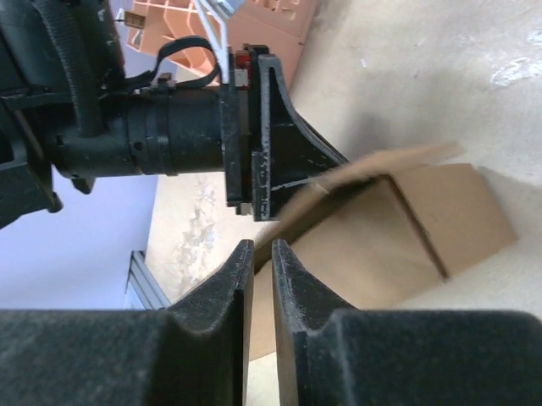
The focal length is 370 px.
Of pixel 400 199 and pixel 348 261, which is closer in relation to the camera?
pixel 400 199

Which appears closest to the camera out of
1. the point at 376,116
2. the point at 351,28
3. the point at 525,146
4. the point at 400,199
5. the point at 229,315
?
the point at 229,315

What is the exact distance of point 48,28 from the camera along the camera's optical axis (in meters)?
0.165

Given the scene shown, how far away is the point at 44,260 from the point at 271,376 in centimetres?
50.2

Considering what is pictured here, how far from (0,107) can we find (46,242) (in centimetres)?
54.6

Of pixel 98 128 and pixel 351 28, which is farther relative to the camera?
pixel 351 28

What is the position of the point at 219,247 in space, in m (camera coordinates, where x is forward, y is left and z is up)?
(0.471, 0.066, -0.057)

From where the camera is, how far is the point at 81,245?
0.682 meters

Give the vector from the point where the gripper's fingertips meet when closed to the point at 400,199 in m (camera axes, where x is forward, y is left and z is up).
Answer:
(0.008, -0.059, 0.019)

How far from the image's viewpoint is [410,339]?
3.3cm

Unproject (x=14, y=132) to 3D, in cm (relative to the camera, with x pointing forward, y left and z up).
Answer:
(19.2, 13.6, 3.8)

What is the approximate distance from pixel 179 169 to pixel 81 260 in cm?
56.4

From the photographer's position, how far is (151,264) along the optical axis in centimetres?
67.3

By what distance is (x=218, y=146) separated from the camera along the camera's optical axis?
0.731 ft

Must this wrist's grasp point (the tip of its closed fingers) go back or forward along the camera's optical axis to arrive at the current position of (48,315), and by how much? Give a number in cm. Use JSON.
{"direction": "back", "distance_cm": 11.5}

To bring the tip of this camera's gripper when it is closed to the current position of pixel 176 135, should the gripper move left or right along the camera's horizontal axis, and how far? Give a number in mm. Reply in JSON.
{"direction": "left", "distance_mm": 52}

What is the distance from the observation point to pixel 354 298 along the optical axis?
17.8 cm

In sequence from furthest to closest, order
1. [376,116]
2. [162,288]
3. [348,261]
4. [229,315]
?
[162,288], [376,116], [348,261], [229,315]

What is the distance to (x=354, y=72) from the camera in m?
0.305

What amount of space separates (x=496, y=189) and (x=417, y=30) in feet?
0.416

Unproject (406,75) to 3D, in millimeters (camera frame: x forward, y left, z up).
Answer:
(266, -97, 92)

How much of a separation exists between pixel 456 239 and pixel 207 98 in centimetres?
15.4

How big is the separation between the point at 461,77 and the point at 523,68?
0.113 feet

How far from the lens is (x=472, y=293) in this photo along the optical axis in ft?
0.719

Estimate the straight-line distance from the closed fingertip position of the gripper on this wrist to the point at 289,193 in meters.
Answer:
0.093

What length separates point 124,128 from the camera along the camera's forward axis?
0.213 meters
